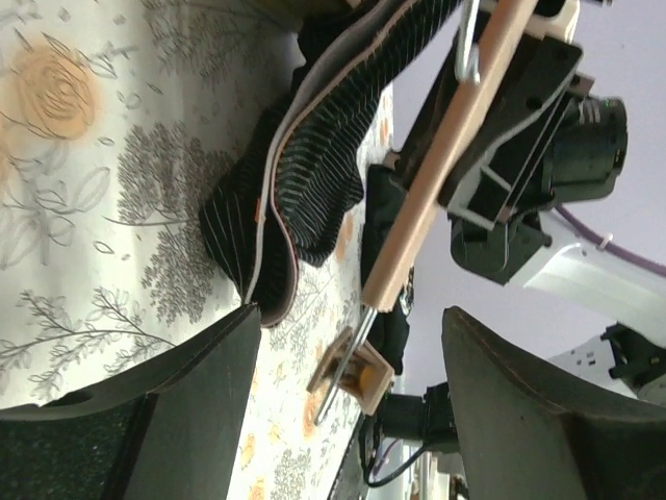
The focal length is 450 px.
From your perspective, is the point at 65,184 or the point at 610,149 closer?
the point at 65,184

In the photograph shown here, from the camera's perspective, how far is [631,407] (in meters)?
0.06

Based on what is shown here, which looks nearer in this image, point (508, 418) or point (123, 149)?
point (508, 418)

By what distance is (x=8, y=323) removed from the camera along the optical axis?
0.421ft

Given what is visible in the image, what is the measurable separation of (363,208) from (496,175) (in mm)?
353

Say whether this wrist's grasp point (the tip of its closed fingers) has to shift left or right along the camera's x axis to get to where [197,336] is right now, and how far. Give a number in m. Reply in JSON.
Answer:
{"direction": "left", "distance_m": 0.039}

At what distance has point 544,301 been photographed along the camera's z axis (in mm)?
840

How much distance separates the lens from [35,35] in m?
0.14

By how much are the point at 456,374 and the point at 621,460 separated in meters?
0.07

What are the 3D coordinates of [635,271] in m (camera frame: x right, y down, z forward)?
(0.260, 0.018, 0.368)

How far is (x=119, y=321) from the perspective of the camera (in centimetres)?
16.8

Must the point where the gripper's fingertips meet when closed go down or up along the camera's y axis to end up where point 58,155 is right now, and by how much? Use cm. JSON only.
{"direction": "up", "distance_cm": 5.0}

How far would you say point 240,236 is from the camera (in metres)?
0.21

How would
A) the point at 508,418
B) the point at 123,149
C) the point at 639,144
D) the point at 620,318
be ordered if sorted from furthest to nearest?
the point at 639,144 > the point at 620,318 > the point at 123,149 > the point at 508,418

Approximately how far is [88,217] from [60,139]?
26 millimetres

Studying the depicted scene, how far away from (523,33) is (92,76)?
0.21 metres

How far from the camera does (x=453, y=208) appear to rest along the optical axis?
18.1 cm

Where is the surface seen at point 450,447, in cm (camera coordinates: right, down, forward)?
(15.9, 26.8, 59.4)

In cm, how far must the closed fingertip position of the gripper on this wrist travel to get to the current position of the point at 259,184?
8.5

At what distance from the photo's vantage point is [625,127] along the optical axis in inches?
11.11

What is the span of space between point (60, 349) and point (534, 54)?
237 millimetres

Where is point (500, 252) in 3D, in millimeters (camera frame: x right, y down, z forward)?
(130, 2, 341)

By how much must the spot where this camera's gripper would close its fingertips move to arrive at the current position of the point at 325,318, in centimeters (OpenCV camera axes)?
(-1.2, 4.2, 26.6)

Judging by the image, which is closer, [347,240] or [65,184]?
[65,184]

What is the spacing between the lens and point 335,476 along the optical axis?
18.13 inches

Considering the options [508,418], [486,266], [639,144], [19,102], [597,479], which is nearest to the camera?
[597,479]

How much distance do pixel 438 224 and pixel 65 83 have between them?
77.1 centimetres
